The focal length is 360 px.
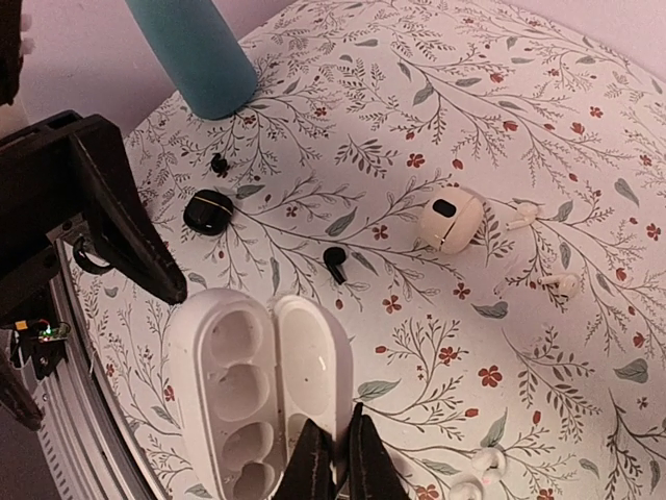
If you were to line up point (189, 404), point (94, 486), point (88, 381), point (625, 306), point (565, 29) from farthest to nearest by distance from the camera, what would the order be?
point (565, 29)
point (88, 381)
point (94, 486)
point (625, 306)
point (189, 404)

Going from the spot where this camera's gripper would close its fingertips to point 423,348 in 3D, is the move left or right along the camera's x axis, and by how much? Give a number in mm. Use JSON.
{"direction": "right", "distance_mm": 64}

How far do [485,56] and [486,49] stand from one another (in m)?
0.016

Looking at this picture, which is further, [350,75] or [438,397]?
[350,75]

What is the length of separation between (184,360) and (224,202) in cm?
27.5

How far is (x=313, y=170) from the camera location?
0.341 m

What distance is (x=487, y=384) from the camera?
0.736ft

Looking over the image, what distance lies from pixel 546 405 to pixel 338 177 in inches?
10.35

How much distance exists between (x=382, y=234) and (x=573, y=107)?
0.821 feet

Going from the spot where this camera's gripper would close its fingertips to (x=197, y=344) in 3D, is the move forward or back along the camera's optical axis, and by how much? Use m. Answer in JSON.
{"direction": "back", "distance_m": 0.020}

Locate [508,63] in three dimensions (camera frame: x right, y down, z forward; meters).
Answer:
(0.201, -0.213, 0.339)

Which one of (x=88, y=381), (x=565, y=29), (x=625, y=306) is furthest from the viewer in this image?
(x=565, y=29)

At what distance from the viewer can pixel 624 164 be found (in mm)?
255

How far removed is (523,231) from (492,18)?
32.6cm

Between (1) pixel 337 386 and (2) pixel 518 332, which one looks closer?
(1) pixel 337 386

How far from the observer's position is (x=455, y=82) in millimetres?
344

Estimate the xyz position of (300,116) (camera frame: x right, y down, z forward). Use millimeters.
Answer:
(-38, -147, 380)

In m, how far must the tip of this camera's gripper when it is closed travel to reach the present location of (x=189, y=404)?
0.043

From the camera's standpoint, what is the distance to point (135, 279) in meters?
0.135

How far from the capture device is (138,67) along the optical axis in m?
0.469

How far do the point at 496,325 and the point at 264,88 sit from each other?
0.382 m

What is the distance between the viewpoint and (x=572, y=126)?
0.938 ft

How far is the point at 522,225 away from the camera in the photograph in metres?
0.260

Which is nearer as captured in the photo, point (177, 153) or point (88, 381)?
point (88, 381)

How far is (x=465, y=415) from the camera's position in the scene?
0.722 feet

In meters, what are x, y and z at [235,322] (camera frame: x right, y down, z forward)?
(-0.024, 0.018, 0.082)

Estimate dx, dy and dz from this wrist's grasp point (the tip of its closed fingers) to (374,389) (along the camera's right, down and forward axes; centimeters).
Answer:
(2.8, 5.1, 15.2)
